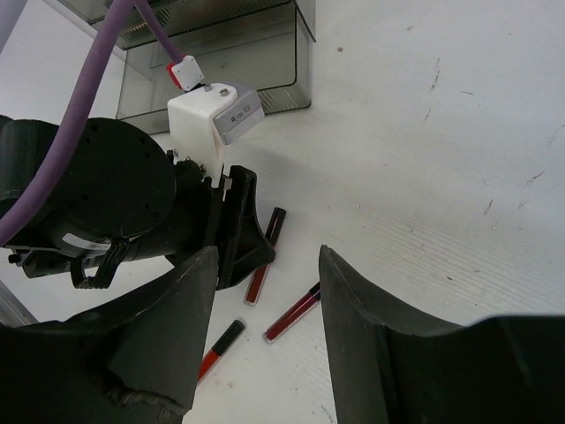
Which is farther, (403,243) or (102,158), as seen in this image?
(403,243)

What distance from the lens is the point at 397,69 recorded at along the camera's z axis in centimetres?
35.1

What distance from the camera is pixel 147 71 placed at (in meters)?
0.491

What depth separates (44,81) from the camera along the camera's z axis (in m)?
0.611

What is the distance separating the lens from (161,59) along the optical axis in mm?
487

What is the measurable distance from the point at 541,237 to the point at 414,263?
0.325ft

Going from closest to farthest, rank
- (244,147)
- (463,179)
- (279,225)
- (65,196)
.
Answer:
(65,196) < (463,179) < (279,225) < (244,147)

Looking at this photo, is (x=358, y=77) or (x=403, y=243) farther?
(x=358, y=77)

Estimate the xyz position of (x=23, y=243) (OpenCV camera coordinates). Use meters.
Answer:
(-0.126, 0.013, 0.166)

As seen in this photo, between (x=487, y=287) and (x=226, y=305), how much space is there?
0.248 metres

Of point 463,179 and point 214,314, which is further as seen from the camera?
point 214,314

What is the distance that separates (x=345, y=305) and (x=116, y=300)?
0.197ft

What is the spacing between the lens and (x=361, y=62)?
1.212ft

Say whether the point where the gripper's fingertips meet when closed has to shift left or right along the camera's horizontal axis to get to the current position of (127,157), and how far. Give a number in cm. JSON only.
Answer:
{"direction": "left", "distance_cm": 6.4}

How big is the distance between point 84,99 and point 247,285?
0.863 ft

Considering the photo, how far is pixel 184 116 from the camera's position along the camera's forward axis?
0.240 meters

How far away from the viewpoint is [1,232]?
131mm

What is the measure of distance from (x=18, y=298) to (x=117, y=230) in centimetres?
50.0

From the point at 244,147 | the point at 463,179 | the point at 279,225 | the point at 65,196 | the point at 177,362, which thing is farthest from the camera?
the point at 244,147

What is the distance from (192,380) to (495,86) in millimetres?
344

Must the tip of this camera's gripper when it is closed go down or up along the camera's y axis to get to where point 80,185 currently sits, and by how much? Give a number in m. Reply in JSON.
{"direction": "up", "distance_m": 0.030}

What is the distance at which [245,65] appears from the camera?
43.0cm

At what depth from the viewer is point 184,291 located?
0.101 meters

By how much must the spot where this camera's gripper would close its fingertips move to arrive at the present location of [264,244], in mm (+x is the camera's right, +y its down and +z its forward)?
(-11, 9, 174)

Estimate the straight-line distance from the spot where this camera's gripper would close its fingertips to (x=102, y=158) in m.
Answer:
0.083

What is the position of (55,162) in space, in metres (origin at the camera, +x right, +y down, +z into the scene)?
(-0.087, -0.021, 0.130)

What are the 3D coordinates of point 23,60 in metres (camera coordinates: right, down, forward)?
(-0.497, -0.300, 0.655)
